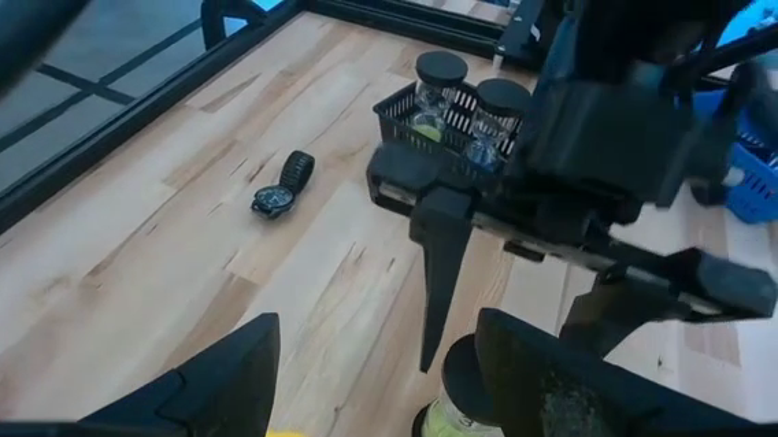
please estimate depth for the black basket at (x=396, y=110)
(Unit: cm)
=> The black basket at (x=396, y=110) has a depth from the camera of 44.5 centimeters.
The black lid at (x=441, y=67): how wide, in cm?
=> Edge to edge, the black lid at (x=441, y=67) spans 4.5 centimeters.
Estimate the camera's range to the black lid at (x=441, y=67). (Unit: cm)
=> The distance between the lens and the black lid at (x=441, y=67) is 39.1 centimeters.
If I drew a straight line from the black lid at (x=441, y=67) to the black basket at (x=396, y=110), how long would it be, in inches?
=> The distance from the black lid at (x=441, y=67) to the black basket at (x=396, y=110) is 2.6 inches.
